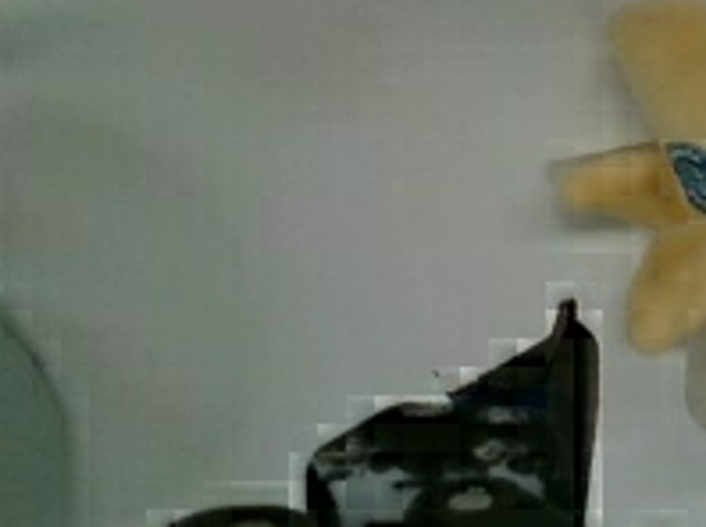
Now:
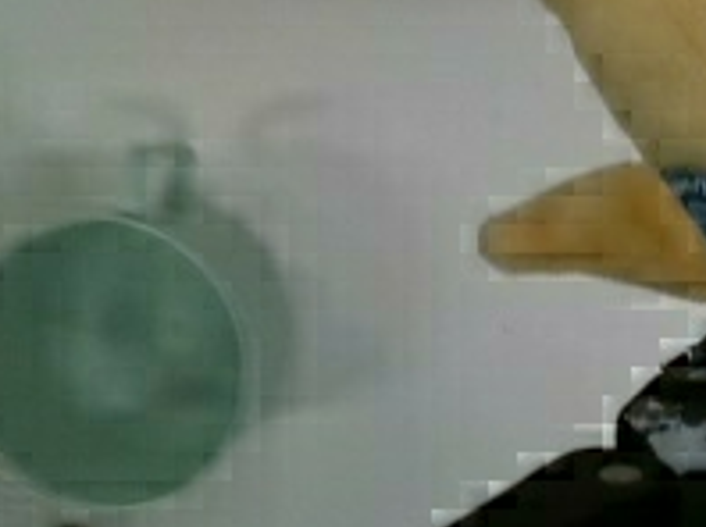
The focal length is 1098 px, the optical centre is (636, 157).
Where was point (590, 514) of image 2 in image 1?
on the gripper
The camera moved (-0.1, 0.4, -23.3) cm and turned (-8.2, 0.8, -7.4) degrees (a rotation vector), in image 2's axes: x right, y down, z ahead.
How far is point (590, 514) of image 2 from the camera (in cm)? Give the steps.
Match in image 1: it moves with the camera, so can't triangulate
Depth ≈ 10.0 cm
